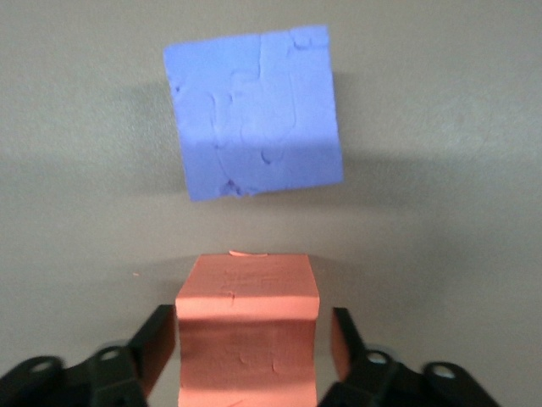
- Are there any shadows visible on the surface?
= Yes, shadows are visible.
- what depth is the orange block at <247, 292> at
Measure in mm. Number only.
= 142
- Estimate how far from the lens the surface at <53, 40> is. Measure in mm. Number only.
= 171
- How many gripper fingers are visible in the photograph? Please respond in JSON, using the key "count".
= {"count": 2}
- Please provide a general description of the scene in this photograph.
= The photograph shows two coloured blocks with worn surfaces resting on a plain grey surface. One block lies near the top of the view, while the other is at the bottom, between the dark fingers of a gripper. Soft shadows fall across the blocks and the surface around them.
